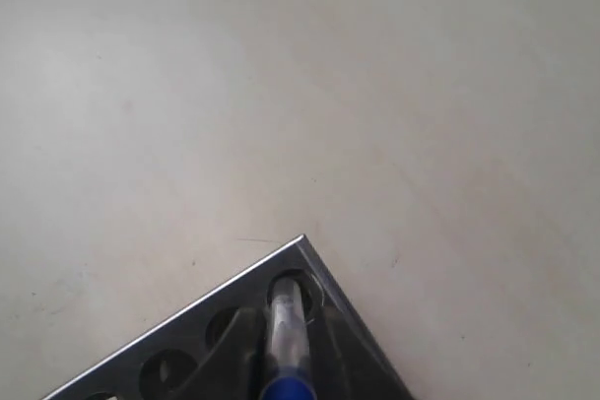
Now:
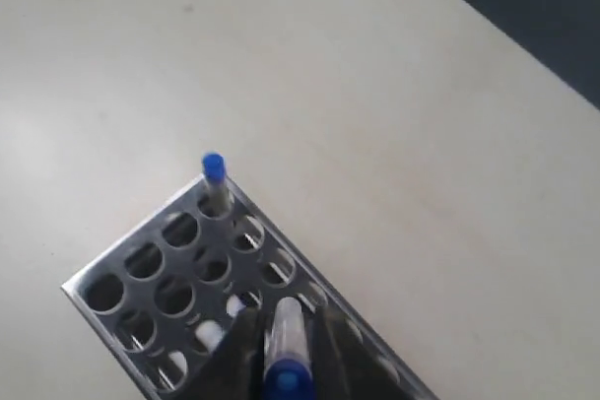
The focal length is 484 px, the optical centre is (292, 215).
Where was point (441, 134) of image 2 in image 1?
[593, 184]
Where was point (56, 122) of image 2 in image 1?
[53, 100]
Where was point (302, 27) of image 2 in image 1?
out of view
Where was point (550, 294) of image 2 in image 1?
out of view
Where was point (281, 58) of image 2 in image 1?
[374, 42]
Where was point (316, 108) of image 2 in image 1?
[416, 123]
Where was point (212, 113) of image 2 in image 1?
[269, 113]
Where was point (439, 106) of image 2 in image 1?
[594, 142]
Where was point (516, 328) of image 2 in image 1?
out of view
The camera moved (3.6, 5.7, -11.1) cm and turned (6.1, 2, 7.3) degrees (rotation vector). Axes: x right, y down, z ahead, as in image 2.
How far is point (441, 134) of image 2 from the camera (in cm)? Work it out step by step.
In image 1: (593, 184)
Lens distortion: small
With the camera's turn undone = (593, 184) rotated by (-6.1, -2, -7.3) degrees = (566, 200)
Parallax in x = 566 - 441 = 125 px
Pixels from centre = 566 - 292 = 274 px
Depth = (focal length * move right - pixels from centre * move ahead) / parallax = (484 * 3.6 - 274 * (-11.1)) / 125 = (1742.4 - (-3041.4)) / 125 = 4783.8 / 125 = 38.3 cm
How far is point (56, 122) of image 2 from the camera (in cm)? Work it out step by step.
In image 1: (53, 100)
Lens distortion: small
With the camera's turn undone = (53, 100) rotated by (-6.1, -2, -7.3) degrees = (26, 184)
Parallax in y = 184 - 122 = 62 px
Pixels from centre = 184 - 215 = -31 px
Depth = (focal length * move down - pixels from centre * move ahead) / parallax = (484 * 5.7 - (-31) * (-11.1)) / 62 = (2758.8 - 344.1) / 62 = 2414.7 / 62 = 38.9 cm
